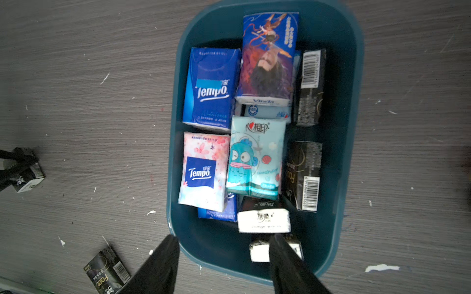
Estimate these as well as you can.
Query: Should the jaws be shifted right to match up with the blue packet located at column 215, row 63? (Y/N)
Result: N
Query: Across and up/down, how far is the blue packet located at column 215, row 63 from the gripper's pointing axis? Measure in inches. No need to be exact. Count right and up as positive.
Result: -1, 3
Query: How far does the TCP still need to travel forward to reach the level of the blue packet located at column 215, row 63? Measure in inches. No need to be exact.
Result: 5
